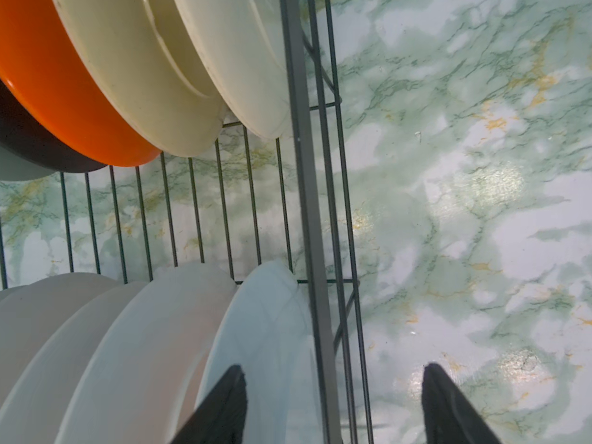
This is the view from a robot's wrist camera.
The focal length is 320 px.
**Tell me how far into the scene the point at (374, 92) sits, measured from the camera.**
230 millimetres

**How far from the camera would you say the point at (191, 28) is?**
118 millimetres

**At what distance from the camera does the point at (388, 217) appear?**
236 millimetres

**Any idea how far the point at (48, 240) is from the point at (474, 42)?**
428 millimetres

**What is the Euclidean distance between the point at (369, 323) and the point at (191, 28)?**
216 millimetres

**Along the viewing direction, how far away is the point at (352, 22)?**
230 millimetres

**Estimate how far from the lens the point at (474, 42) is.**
202 millimetres

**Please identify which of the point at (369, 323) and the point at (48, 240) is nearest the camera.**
the point at (369, 323)

